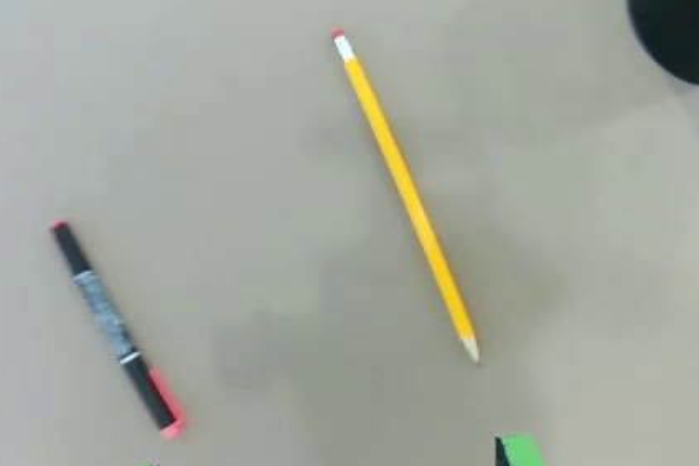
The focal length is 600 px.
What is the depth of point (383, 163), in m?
0.298
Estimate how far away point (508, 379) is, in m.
0.303
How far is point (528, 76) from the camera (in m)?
0.284
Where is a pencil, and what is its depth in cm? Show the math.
Position in the image: (401, 175)
Edge pixels: (338, 29), (479, 361)
Apparent span = √((479 - 338)² + (361 - 29)²) = 361 px
True span ≈ 18.7 cm
Depth = focal length × true span / apparent span = 600 × 18.7 / 361 = 31.1 cm
